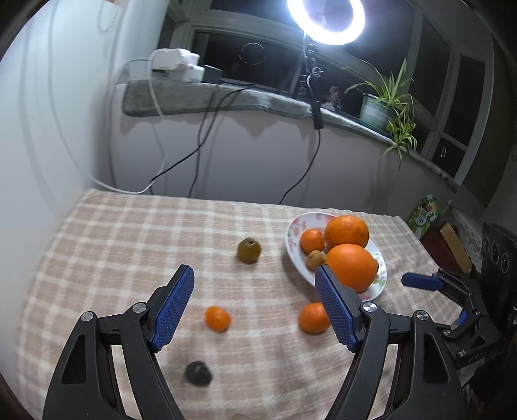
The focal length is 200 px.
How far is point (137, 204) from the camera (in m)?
0.295
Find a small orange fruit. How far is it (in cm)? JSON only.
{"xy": [313, 320], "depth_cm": 18.3}
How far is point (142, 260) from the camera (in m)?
0.219
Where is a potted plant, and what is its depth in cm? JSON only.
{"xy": [381, 108], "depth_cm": 47.2}
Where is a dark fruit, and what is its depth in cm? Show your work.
Location: (248, 250)
Endpoints: (243, 262), (253, 239)
Apparent size = √((253 - 243)² + (262 - 239)²) = 25 px
Actual size ≈ 3.4 cm
Depth = focal length × actual size / apparent size = 200 × 3.4 / 25 = 27.2 cm
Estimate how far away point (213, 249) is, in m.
0.266
